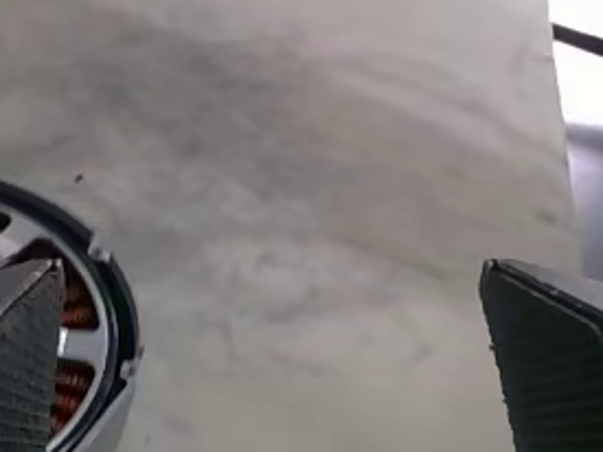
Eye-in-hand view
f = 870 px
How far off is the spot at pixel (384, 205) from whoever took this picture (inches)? 10.8 in
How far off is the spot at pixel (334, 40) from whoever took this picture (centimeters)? 34.0 cm
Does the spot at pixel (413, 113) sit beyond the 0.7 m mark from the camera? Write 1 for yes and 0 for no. 0
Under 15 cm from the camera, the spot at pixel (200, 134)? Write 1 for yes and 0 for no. 0
